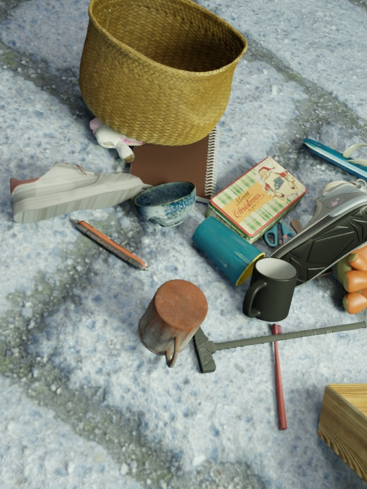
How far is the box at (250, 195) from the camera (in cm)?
123.4
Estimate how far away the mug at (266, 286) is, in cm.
108.1
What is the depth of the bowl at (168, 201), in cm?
113.6
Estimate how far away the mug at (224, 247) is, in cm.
113.6
